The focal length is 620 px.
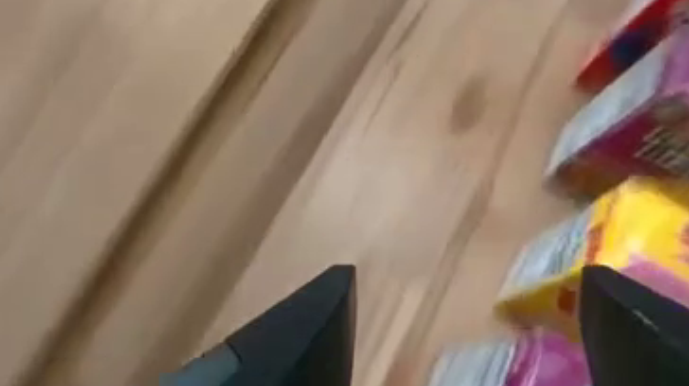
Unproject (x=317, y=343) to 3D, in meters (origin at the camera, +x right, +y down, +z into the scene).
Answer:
(-0.003, 0.019, 0.078)

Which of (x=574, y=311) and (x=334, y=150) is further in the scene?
(x=334, y=150)

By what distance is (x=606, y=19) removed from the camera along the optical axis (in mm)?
400

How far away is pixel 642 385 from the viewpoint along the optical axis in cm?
7.8

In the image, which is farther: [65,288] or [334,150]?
[334,150]

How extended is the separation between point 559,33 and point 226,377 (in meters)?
0.379

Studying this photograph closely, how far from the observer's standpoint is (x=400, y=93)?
1.179ft

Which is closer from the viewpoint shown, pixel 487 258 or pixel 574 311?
pixel 574 311

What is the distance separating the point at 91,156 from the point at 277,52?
0.403ft

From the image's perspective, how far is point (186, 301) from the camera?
1.013ft

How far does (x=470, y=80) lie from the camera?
1.211ft

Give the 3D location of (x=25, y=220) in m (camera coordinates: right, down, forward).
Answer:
(-0.129, 0.011, 0.266)

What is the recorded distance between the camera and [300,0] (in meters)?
0.368

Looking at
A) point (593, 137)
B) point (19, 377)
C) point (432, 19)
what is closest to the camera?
point (19, 377)

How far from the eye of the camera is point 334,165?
34.0 cm

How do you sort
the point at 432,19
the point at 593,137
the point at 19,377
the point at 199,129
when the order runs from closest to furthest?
the point at 19,377
the point at 593,137
the point at 199,129
the point at 432,19

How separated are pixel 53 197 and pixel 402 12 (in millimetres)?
220

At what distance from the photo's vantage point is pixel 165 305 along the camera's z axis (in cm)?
30.7

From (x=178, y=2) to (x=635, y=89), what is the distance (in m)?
0.221

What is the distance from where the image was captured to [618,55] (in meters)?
0.338

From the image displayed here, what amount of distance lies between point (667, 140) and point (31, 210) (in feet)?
0.914

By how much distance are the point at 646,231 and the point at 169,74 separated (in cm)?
21.9

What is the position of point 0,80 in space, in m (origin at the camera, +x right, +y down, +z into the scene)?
(-0.146, -0.049, 0.282)
